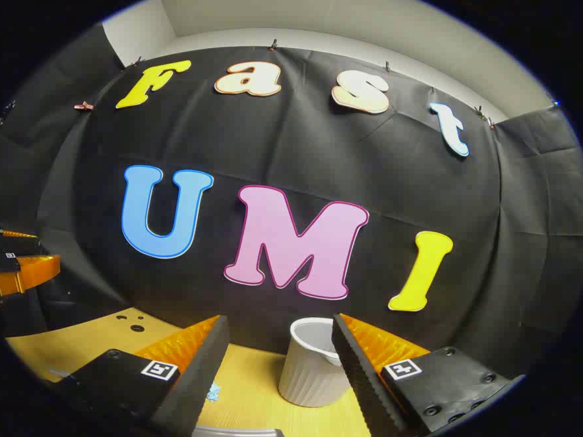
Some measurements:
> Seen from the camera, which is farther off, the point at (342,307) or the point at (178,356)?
point at (342,307)
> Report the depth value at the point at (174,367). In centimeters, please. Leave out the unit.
6
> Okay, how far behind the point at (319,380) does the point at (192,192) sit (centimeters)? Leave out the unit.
30
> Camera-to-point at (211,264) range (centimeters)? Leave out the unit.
60
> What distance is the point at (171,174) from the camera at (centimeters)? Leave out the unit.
59
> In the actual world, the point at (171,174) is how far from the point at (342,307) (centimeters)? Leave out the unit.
73
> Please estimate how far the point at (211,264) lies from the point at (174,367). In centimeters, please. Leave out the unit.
58
